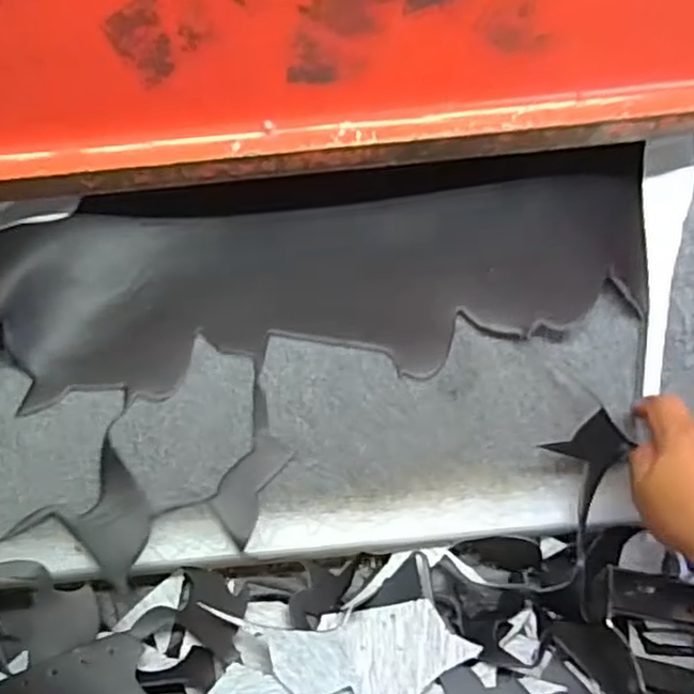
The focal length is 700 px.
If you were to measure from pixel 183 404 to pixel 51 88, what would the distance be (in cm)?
22.7

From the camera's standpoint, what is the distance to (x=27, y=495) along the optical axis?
0.46 metres

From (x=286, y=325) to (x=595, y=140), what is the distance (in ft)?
0.89

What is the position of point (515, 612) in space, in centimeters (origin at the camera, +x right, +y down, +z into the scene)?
(11.8, 19.1, 48.8)

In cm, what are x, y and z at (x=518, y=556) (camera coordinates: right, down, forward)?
(12.4, 15.9, 51.8)

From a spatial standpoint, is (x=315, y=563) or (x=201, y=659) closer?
(x=201, y=659)

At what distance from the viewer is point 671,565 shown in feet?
1.67

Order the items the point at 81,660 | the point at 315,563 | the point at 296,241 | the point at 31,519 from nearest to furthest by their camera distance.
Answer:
the point at 81,660 < the point at 31,519 < the point at 315,563 < the point at 296,241

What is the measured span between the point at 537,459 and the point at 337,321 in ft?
0.60

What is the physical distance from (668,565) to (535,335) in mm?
194

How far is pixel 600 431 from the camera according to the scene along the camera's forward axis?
526 millimetres

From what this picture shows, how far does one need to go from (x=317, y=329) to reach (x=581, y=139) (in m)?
0.24

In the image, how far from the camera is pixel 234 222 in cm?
57.6

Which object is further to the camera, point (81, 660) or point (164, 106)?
point (164, 106)

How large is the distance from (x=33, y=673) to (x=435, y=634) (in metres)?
0.28

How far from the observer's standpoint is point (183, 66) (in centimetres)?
51.4

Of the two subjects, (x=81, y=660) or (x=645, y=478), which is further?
(x=645, y=478)

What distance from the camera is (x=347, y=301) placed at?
0.57 m

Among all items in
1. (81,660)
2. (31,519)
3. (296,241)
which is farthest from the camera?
(296,241)

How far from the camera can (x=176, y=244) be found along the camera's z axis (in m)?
0.56

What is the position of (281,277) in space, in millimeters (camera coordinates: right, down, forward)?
(-55, -47, 569)

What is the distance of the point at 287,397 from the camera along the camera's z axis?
533mm

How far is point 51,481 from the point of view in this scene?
1.542 feet
